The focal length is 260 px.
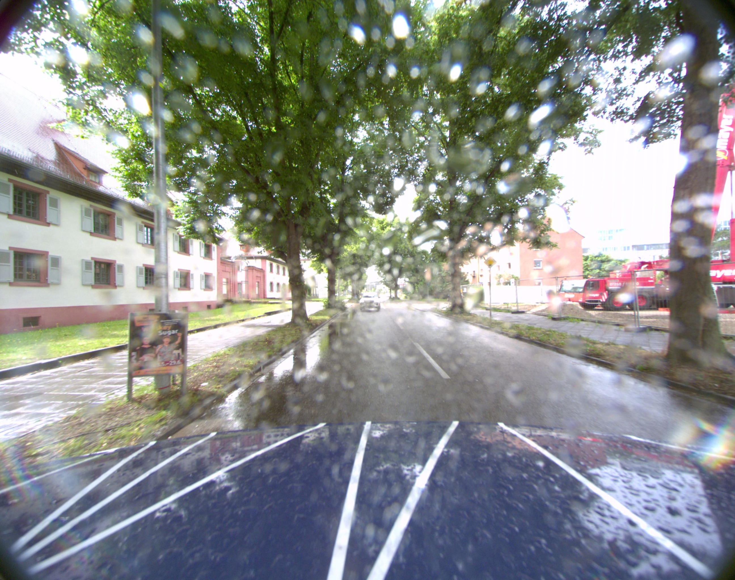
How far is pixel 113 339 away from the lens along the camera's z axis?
8.10 metres

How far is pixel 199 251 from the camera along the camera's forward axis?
23327 mm

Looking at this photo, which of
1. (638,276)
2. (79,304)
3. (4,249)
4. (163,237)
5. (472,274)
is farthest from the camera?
(472,274)

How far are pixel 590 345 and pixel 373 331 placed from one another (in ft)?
22.7

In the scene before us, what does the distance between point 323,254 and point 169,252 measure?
459 inches

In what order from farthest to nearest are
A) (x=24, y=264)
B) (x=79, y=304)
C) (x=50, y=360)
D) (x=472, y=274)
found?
(x=472, y=274) → (x=79, y=304) → (x=24, y=264) → (x=50, y=360)

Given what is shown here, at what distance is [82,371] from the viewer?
5347mm

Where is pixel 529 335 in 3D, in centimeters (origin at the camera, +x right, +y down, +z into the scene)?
(563, 149, 903)

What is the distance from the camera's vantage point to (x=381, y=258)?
165 feet

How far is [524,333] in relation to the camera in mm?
9566

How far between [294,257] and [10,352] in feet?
25.6

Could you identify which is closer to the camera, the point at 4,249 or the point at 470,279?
the point at 4,249

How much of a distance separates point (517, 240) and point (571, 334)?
360 inches

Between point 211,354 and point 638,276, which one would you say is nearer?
point 211,354

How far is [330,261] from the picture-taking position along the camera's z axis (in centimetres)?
2017

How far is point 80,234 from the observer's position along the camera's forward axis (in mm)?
13734

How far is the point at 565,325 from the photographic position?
11.1m

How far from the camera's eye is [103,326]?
39.8 feet

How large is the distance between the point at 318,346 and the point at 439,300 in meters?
36.8

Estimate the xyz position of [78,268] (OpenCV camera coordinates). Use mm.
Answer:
(-15274, -1275, 13573)

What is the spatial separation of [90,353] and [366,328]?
8473 millimetres

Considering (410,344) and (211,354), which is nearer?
(211,354)

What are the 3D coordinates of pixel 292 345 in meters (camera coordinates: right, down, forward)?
(-2.30, 1.60, 7.80)
